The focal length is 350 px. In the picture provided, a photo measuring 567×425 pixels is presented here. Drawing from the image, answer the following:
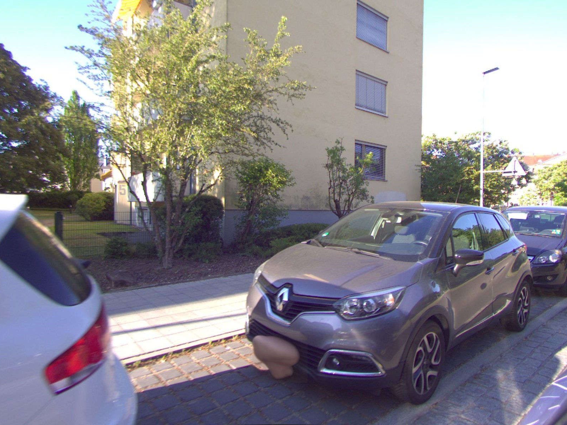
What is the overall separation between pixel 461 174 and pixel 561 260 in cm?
1140

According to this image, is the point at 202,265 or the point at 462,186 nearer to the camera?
the point at 202,265

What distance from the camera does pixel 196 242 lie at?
843 cm

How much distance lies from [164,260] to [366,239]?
4865mm

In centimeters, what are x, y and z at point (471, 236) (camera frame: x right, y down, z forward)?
(209, 25, 393)

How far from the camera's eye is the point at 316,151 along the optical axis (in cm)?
1285

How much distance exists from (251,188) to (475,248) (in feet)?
20.8

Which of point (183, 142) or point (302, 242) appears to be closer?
point (302, 242)

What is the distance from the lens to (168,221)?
693cm

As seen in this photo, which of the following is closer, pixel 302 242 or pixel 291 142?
pixel 302 242

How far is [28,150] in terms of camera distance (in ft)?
108

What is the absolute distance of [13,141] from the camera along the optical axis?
36.8 m

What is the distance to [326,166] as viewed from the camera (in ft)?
40.6

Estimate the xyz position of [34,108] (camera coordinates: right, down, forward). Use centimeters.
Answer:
(-405, -164, 568)

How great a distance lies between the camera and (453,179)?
15472 millimetres

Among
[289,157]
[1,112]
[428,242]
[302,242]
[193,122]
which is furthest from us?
[1,112]

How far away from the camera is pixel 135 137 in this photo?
20.7 ft

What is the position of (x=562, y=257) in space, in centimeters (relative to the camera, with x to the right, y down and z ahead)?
(486, 75, 617)

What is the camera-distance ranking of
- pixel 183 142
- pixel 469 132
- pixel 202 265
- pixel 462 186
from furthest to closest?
pixel 469 132, pixel 462 186, pixel 202 265, pixel 183 142

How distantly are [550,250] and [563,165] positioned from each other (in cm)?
5275

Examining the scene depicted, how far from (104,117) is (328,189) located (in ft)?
28.0

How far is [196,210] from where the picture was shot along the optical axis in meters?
7.05

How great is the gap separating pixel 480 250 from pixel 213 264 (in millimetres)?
5190
